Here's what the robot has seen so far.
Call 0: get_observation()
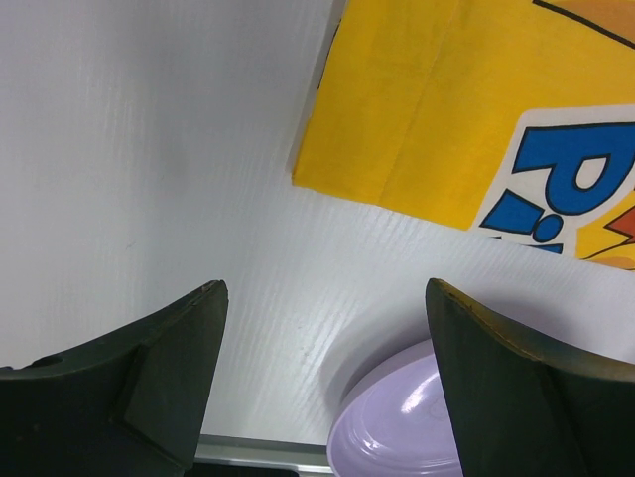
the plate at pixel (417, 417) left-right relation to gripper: Right.
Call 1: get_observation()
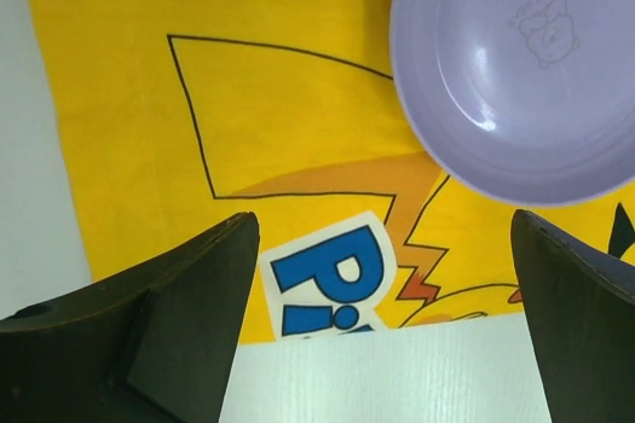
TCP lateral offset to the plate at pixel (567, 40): Right 10.5 cm.
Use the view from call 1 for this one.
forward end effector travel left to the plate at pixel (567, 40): 14.6 cm.
